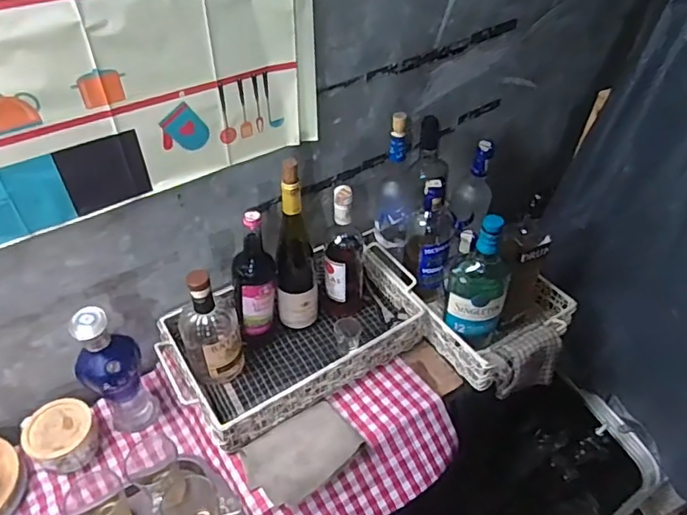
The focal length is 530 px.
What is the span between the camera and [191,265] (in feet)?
2.920

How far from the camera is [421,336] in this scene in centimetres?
97.7

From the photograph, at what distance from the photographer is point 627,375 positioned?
1.013 metres

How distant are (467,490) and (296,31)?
113.1cm

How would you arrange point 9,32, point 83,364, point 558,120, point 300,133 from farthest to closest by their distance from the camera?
point 558,120 > point 300,133 > point 83,364 > point 9,32

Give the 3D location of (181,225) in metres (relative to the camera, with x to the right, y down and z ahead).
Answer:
(-0.254, -0.050, 0.829)

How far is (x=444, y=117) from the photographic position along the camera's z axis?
106.3cm

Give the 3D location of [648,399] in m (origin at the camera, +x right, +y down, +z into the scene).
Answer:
(0.570, 0.265, 0.981)

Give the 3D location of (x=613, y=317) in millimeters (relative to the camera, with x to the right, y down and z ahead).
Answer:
(522, 115, 1015)

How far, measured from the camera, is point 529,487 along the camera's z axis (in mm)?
1201

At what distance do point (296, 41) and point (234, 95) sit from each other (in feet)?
0.385

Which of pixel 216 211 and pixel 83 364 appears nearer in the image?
pixel 83 364

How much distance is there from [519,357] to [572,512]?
1.721 ft

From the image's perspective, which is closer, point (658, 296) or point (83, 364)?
point (83, 364)

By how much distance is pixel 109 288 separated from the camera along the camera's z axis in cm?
82.9

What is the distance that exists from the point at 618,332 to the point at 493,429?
0.382m

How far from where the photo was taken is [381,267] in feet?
3.333

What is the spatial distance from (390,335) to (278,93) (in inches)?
17.50

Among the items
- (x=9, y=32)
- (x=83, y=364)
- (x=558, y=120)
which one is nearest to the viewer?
(x=9, y=32)

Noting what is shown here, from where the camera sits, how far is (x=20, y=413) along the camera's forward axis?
86.2cm

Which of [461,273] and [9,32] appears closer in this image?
[9,32]

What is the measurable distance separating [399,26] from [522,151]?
56.0 cm

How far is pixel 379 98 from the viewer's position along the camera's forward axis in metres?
0.918
